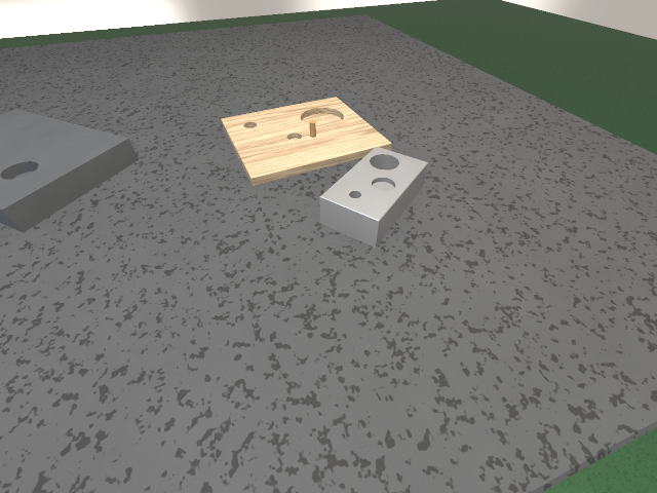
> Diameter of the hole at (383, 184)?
approximately 1.8 centimetres
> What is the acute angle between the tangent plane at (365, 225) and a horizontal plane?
approximately 90 deg
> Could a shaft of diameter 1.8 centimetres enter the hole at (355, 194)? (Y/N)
N
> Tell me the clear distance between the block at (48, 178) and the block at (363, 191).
approximately 19.9 centimetres
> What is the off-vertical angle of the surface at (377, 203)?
approximately 90 deg
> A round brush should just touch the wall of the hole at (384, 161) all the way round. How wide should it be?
approximately 2.4 centimetres
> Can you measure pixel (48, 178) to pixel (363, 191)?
approximately 24.4 centimetres
